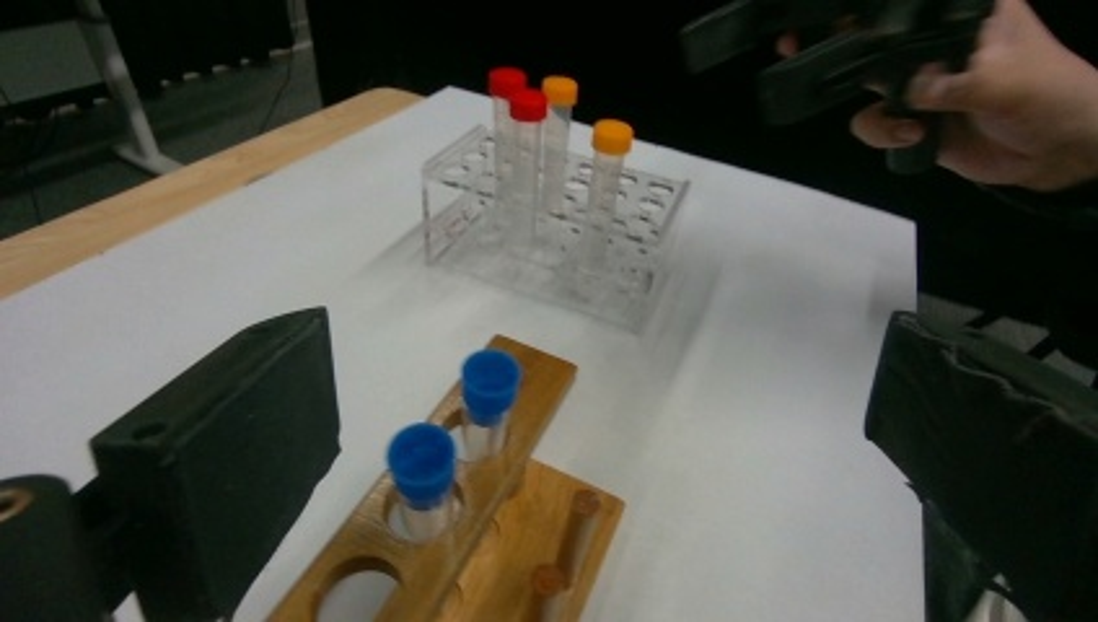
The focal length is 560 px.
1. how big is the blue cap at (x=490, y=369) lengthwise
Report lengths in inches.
roughly 0.8 inches
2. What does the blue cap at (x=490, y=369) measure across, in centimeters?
roughly 1.4 centimeters
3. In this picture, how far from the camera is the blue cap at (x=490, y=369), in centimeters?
roughly 15.7 centimeters
